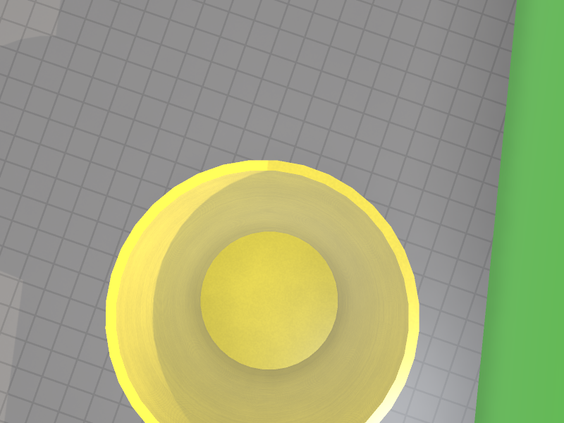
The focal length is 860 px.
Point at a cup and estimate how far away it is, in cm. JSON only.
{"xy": [262, 302], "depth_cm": 35.4}
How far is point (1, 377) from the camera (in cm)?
35.6
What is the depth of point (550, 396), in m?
0.263
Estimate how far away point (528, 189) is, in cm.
31.4
